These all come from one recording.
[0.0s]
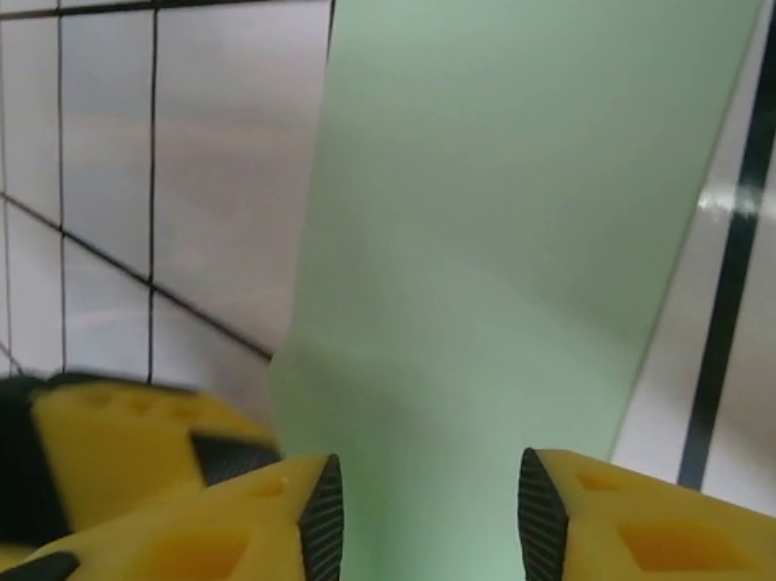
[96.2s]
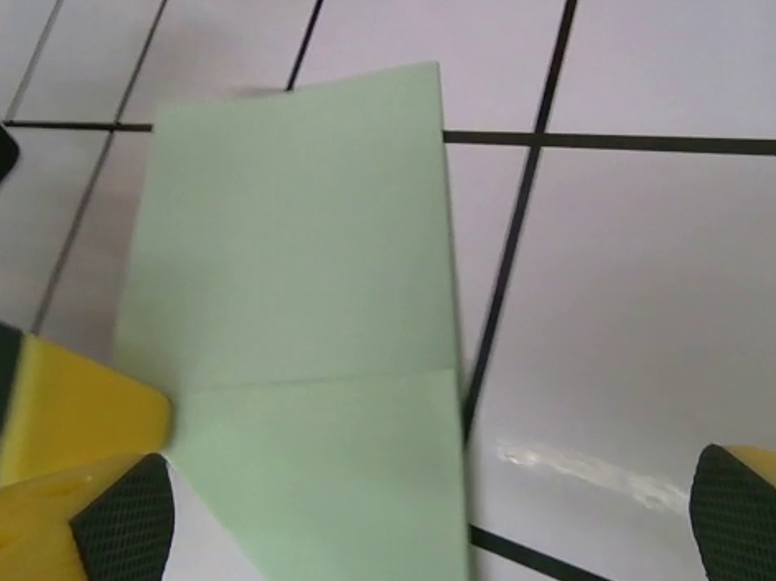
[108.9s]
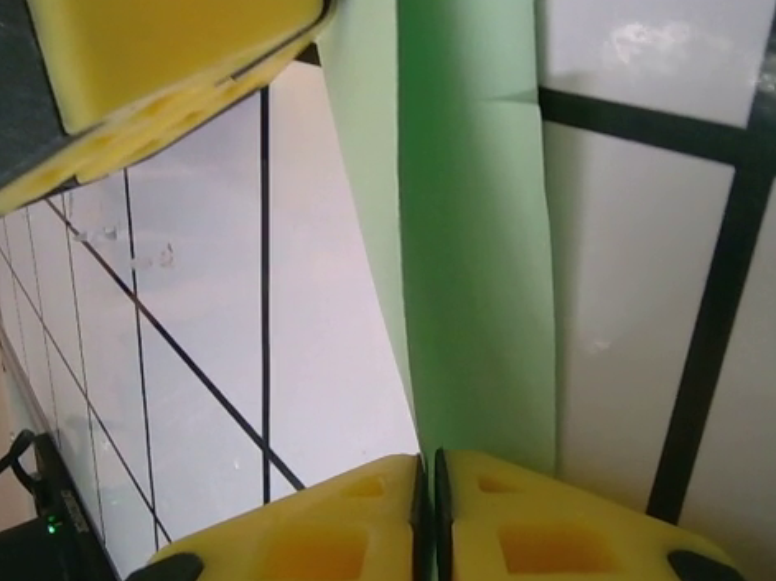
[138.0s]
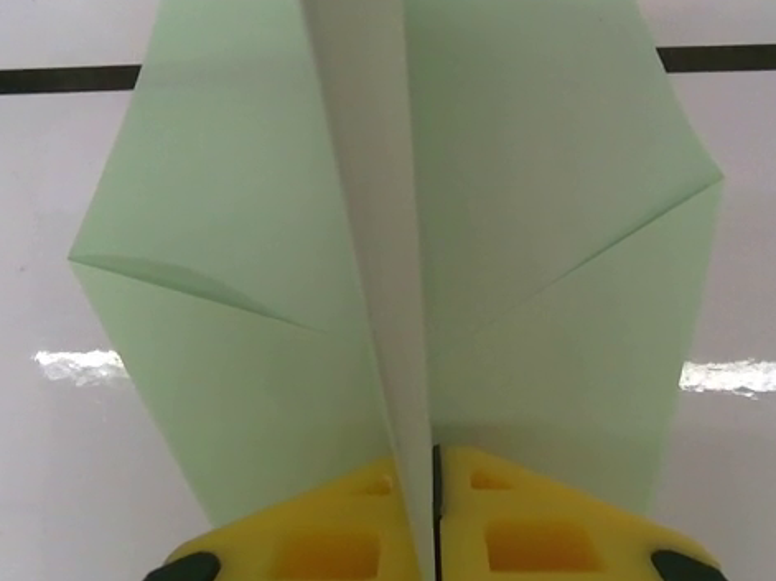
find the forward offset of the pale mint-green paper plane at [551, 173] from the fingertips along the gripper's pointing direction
24 millimetres

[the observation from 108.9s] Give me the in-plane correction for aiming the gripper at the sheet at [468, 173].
right by 5 millimetres, up by 42 millimetres

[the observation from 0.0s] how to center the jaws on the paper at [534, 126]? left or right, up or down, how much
right by 19 millimetres, up by 39 millimetres

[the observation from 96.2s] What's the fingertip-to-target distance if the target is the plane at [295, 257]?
123 millimetres

